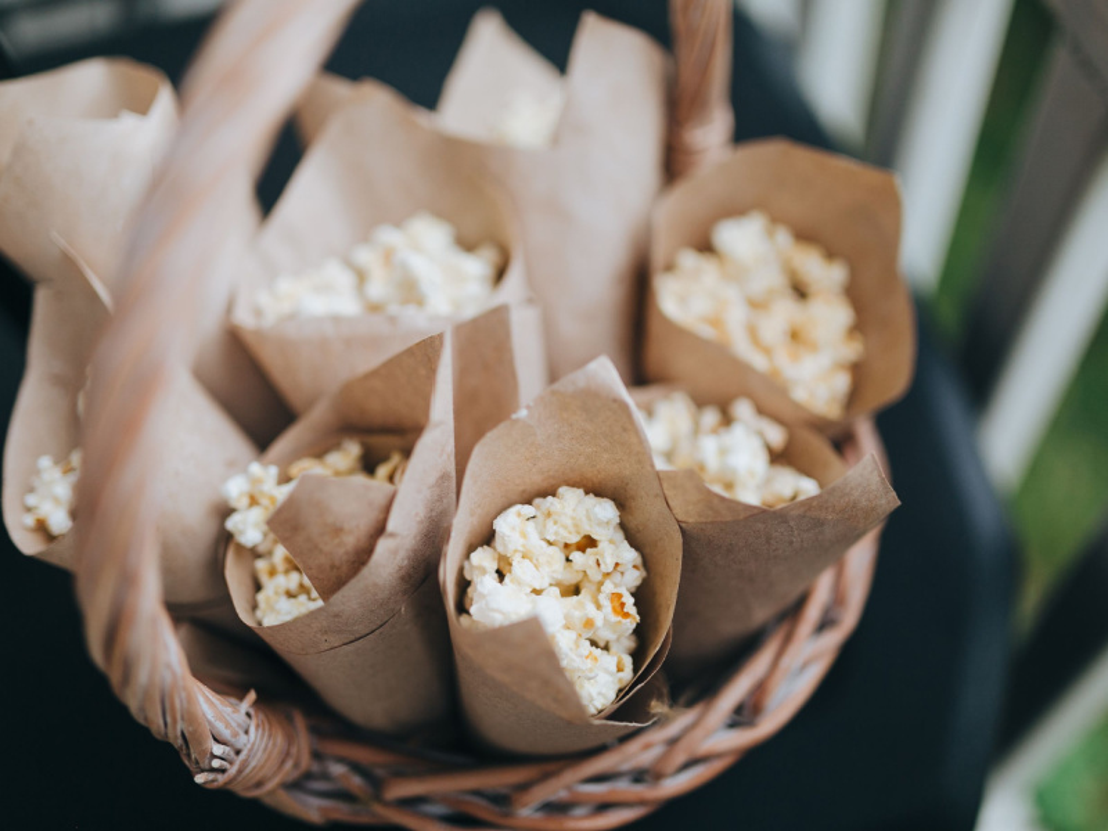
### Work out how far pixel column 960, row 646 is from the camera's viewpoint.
22.0 in.

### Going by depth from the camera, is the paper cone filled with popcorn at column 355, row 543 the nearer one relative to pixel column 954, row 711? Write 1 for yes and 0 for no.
1

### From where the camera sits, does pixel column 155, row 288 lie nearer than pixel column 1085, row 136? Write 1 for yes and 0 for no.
1

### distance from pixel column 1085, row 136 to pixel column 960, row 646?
10.7 in.

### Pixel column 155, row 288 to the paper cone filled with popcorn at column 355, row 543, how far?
4.7 in.

